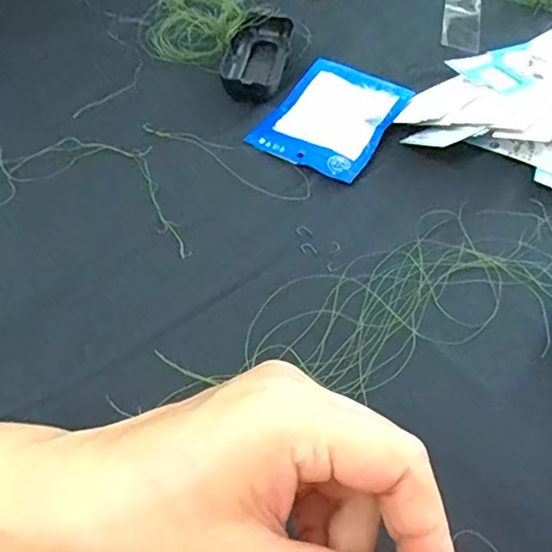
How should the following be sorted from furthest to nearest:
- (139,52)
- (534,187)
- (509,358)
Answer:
(139,52)
(534,187)
(509,358)

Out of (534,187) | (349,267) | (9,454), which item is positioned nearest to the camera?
(9,454)

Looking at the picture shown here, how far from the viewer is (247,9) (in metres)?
0.521

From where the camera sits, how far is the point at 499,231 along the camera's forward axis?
41.1cm

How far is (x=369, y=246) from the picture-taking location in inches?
15.68

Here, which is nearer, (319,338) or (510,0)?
(319,338)

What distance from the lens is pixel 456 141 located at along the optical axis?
43.4 cm

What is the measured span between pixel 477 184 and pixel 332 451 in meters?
0.341

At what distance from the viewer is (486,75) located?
473 millimetres

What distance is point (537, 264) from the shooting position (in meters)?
0.390

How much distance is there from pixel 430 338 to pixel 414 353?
17mm

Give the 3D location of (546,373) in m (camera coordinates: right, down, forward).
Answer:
(0.173, 0.062, 0.343)

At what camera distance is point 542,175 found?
43.8 centimetres

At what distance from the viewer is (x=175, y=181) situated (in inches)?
16.76

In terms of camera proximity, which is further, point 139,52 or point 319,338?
point 139,52

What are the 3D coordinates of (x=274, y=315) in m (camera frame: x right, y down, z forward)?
(-0.001, 0.025, 0.360)

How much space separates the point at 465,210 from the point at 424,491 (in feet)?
0.994

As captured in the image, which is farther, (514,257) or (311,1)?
(311,1)

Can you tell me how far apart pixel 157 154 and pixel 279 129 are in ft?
0.356

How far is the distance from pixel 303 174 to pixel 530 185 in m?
0.185

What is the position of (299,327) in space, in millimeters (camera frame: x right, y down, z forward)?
(15, 33, 356)

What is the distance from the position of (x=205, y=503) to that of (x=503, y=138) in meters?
0.393

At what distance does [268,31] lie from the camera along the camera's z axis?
0.518 meters
